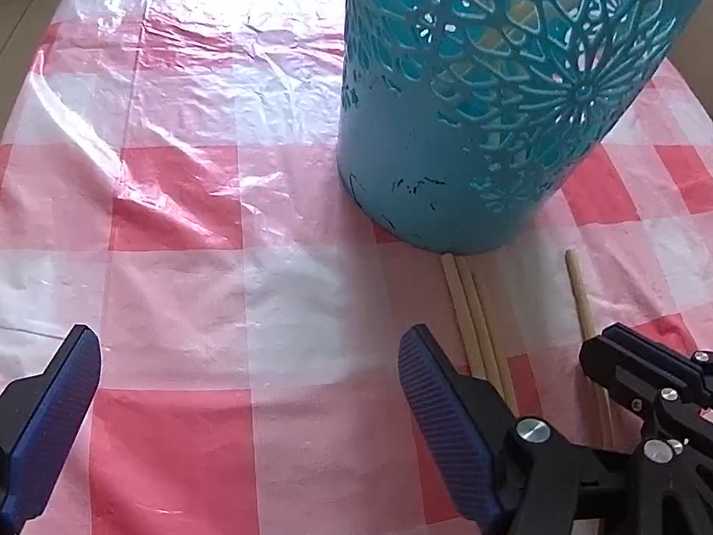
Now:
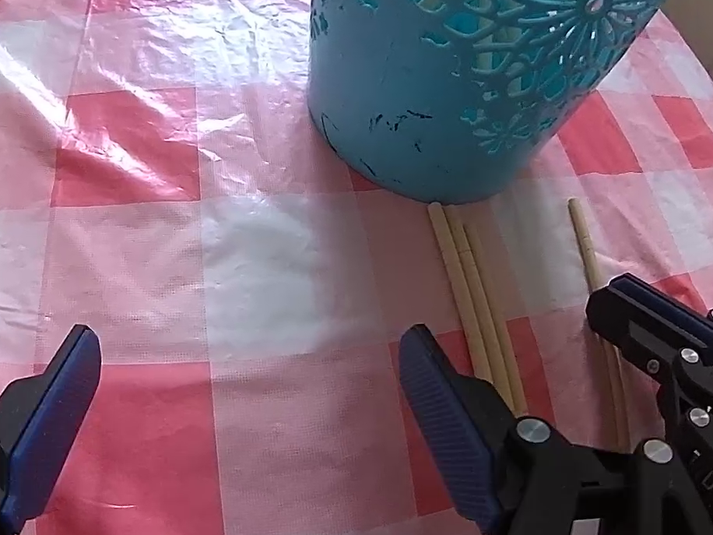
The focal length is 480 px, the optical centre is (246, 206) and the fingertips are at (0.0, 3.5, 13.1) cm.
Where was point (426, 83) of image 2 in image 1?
[441, 156]
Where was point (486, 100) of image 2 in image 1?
[491, 170]
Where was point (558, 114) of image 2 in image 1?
[555, 178]
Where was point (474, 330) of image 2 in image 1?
[478, 365]
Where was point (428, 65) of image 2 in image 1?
[443, 141]
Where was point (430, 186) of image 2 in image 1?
[444, 240]
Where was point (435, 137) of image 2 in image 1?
[448, 199]
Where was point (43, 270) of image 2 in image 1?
[103, 306]
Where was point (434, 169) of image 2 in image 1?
[447, 225]
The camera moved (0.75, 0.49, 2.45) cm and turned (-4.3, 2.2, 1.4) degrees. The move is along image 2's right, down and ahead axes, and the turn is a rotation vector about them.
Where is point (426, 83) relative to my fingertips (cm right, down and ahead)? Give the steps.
Same point in image 1: (441, 156)
Lens distortion: too large to triangulate
Depth ≈ 12.2 cm
Right of the camera ≈ 4.9 cm
Down from the camera ≈ -3.4 cm
From the fingertips = (right, down, depth) − fingertips = (4.9, -3.4, 12.2) − (0.0, 3.5, 13.1) = (4.9, -6.9, -0.9) cm
Would the fingertips close on that exact spot? no
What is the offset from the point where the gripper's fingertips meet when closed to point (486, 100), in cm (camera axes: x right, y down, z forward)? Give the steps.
Same point in image 1: (491, 170)
Lens distortion: too large to triangulate
Depth ≈ 11.8 cm
Right of the camera ≈ 6.6 cm
Down from the camera ≈ -2.9 cm
From the fingertips = (right, down, depth) − fingertips = (6.6, -2.9, 11.8) − (0.0, 3.5, 13.1) = (6.6, -6.4, -1.3) cm
Would the fingertips close on that exact spot? no
